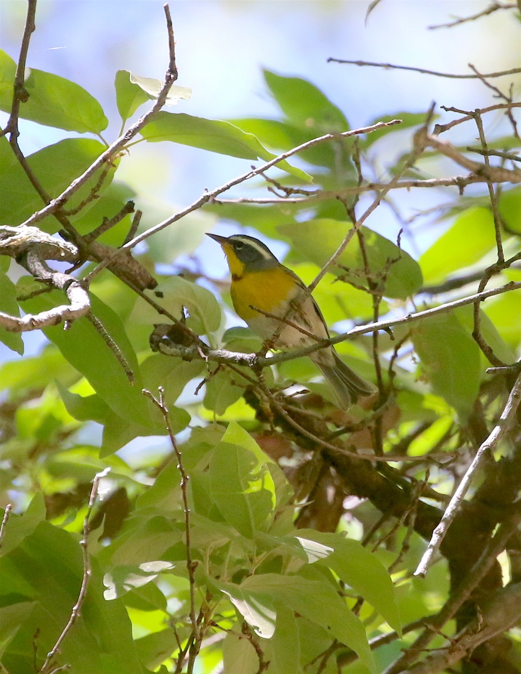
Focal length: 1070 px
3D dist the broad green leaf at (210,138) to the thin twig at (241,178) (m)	0.056
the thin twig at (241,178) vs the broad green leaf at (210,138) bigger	thin twig
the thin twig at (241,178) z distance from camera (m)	0.485
